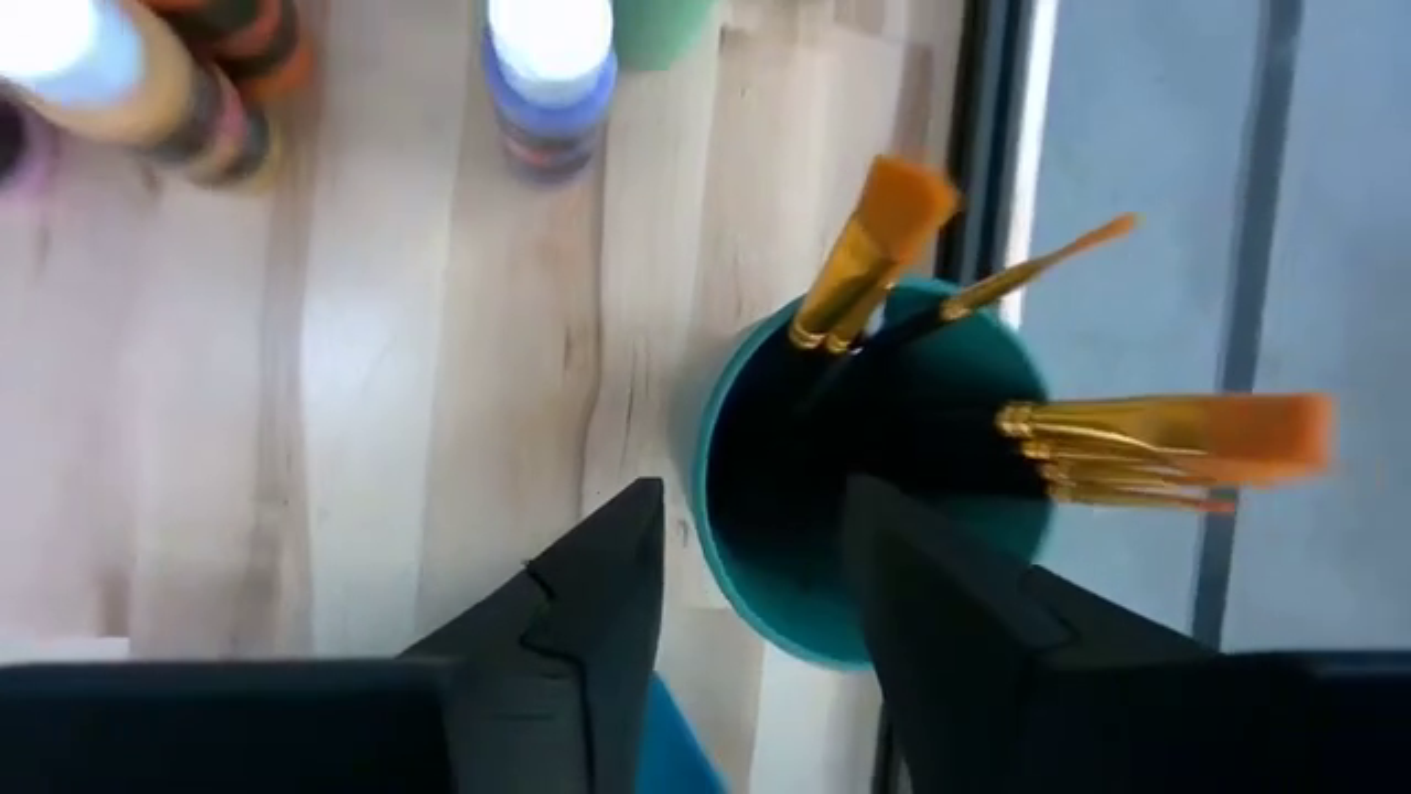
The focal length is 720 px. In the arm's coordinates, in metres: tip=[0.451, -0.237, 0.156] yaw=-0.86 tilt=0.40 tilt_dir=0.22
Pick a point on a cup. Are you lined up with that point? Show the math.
Cup: at (777, 570)
Going straight down, the gripper lands at: (718, 481)
Offset right in the picture: about 0.025 m
Offset up in the picture: about -0.029 m
Picture right, in the arm's axes = (cos(yaw), sin(yaw)) = (cos(-0.86), sin(-0.86)) = (0.652, -0.758)
Picture up, in the arm's axes = (-sin(yaw), cos(yaw)) = (0.758, 0.652)
Move = offset right * picture right + offset up * picture up = 0.025 * (0.652, -0.758) + (-0.029) * (0.758, 0.652) = (-0.006, -0.038) m
Target = tip + move = (0.451, -0.237) + (-0.006, -0.038) = (0.445, -0.275) m
Distance to move = sqrt((-0.006)^2 + (-0.038)^2) = 0.038 m
Lined up (within 0.02 m)? 0.038 >= 0.02, so no
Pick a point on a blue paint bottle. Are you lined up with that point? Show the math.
Blue paint bottle: at (545, 47)
Going straight down, the gripper lands at: (718, 481)
Offset right in the picture: about -0.035 m
Offset up in the picture: about 0.093 m
Picture right, in the arm's axes = (cos(yaw), sin(yaw)) = (cos(-0.86), sin(-0.86)) = (0.652, -0.758)
Picture up, in the arm's axes = (-sin(yaw), cos(yaw)) = (0.758, 0.652)
Move = offset right * picture right + offset up * picture up = -0.035 * (0.652, -0.758) + 0.093 * (0.758, 0.652) = (0.048, 0.087) m
Target = tip + move = (0.451, -0.237) + (0.048, 0.087) = (0.499, -0.150) m
Distance to move = sqrt(0.048^2 + 0.087^2) = 0.099 m
Lined up (within 0.02 m)? 0.099 >= 0.02, so no
